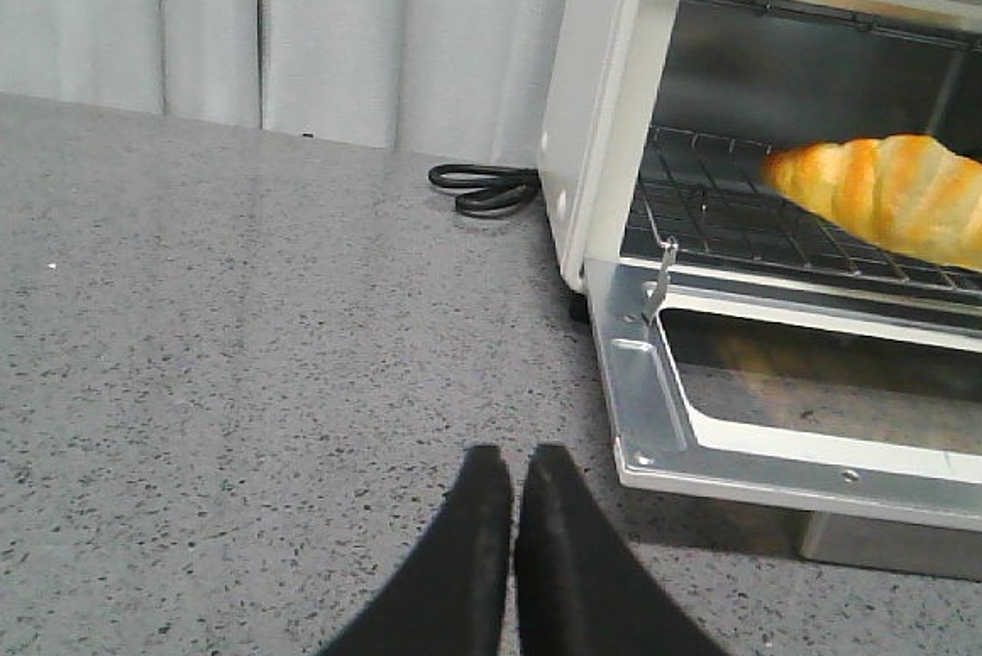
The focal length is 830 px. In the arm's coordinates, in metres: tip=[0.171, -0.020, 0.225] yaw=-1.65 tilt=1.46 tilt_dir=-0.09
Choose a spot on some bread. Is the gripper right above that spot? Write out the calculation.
Bread: at (913, 199)
Going straight down, the gripper lands: below the image
Error right in the image ≈ 0.191 m
Error up in the image ≈ 0.269 m
Image right, in the arm's axes = (cos(yaw), sin(yaw)) = (cos(-1.65), sin(-1.65)) = (-0.079, -0.997)
Image up, in the arm's axes = (-sin(yaw), cos(yaw)) = (0.997, -0.079)
Move = error right * image right + error up * image up = 0.191 * (-0.079, -0.997) + 0.269 * (0.997, -0.079) = (0.253, -0.212) m
Target = tip + move = (0.171, -0.020) + (0.253, -0.212) = (0.424, -0.232) m
Distance to move = sqrt(0.253^2 + (-0.212)^2) = 0.330 m
Lined up (within 0.02 m)? 0.330 >= 0.02, so no
